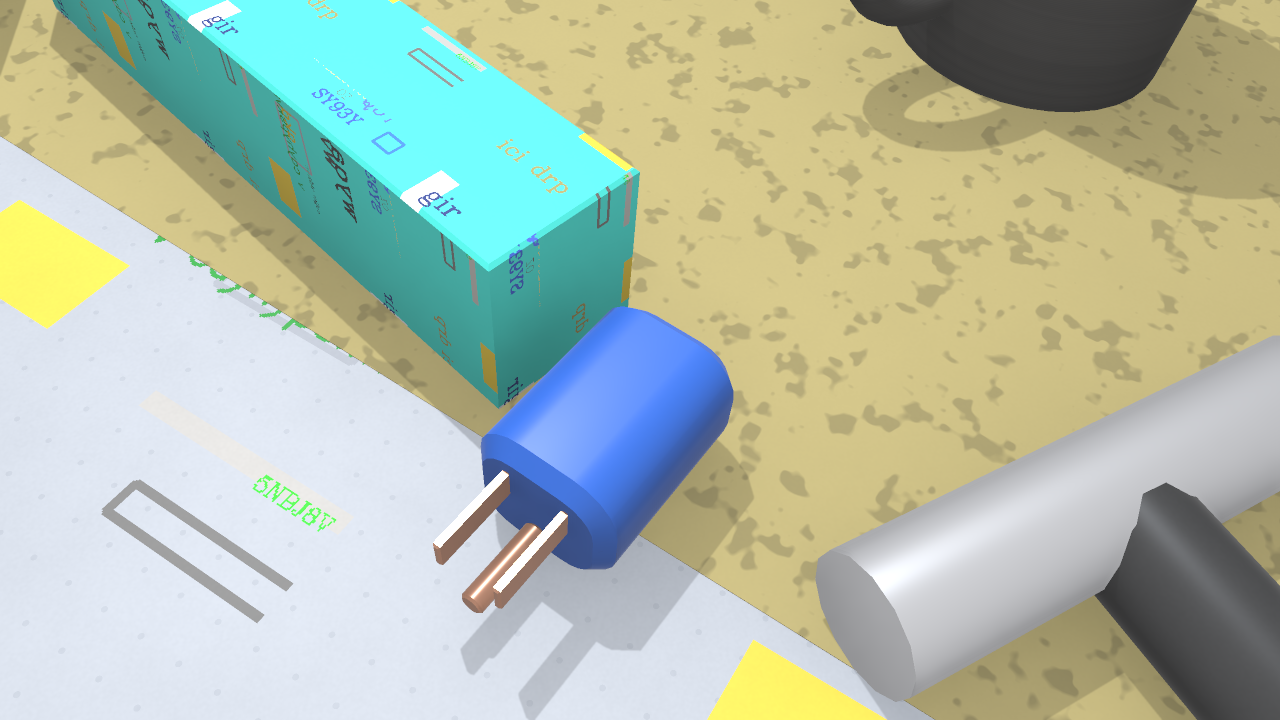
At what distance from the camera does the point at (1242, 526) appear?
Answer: 20.3 cm
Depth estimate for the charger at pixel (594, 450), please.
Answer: 17.2 cm
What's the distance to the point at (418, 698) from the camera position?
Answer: 17.2 cm
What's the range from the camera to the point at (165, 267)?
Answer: 22.5 cm
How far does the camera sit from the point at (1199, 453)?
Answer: 18.1 cm
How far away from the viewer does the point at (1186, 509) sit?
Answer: 17.5 cm
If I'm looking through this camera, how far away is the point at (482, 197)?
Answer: 18.4 cm
